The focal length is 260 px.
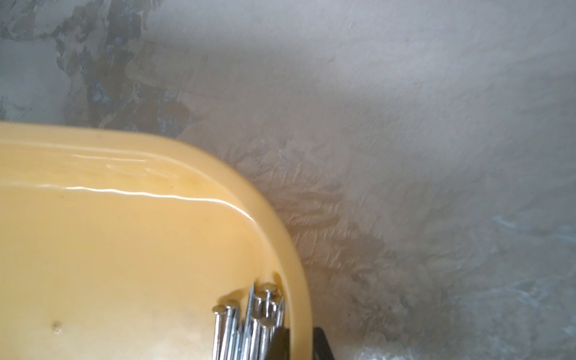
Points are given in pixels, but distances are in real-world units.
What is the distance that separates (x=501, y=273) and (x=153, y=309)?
159 millimetres

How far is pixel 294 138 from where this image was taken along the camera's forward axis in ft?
0.428

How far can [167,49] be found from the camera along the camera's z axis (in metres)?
0.172

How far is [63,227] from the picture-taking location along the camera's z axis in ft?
0.482

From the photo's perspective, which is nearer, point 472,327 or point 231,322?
point 472,327

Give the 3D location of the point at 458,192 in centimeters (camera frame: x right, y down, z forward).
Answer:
(6.5, 0.5, 10.0)

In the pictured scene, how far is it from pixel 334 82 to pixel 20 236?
0.611ft

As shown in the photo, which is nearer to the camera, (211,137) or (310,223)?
(310,223)

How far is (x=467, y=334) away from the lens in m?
0.095

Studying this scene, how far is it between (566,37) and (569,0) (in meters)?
0.012

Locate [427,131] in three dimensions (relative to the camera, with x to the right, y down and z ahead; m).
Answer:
(0.056, -0.018, 0.106)

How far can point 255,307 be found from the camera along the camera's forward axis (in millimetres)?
125

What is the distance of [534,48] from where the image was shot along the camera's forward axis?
0.092 meters

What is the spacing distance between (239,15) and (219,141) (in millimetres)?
64

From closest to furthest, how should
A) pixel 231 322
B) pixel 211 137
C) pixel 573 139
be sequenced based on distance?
pixel 573 139 < pixel 231 322 < pixel 211 137

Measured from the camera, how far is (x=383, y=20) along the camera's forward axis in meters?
0.115

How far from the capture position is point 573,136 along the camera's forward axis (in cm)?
8.6

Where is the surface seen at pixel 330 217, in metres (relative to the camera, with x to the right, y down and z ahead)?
(0.019, 0.016, 0.121)

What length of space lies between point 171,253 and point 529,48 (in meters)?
0.171

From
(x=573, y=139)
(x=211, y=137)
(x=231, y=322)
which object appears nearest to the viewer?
(x=573, y=139)

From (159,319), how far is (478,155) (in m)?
0.163

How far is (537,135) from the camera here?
90 mm
